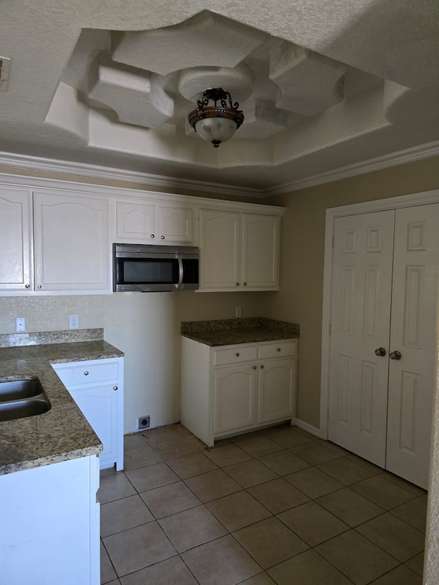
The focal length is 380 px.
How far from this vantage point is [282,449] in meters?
3.33

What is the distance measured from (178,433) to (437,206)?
287 centimetres

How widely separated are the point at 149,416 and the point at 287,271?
1.99 metres

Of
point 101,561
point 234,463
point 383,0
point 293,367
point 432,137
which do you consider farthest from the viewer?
point 293,367

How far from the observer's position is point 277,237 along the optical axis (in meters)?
3.93

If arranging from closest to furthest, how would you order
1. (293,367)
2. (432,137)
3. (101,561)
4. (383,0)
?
(383,0), (101,561), (432,137), (293,367)

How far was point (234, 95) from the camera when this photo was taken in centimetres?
224

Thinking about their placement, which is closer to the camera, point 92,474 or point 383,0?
point 383,0

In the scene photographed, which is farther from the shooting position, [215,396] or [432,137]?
[215,396]

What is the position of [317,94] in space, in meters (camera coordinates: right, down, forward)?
(0.54, -1.10, 2.11)

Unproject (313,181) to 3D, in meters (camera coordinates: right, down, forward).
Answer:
(0.88, -1.03, 3.52)

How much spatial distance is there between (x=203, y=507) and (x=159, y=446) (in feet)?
3.00

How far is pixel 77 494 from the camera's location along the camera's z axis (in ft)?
4.72

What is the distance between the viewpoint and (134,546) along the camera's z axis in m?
2.13

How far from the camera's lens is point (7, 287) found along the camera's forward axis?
8.84 feet

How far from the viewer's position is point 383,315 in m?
2.98

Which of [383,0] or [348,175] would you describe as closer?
[383,0]

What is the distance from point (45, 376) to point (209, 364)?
4.63 feet

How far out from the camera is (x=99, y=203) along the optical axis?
298cm

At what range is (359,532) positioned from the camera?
229 cm

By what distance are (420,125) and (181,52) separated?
4.87ft

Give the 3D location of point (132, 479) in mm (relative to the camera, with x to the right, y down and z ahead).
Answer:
(-644, 1386, 2812)

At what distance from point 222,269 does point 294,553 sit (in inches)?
89.3
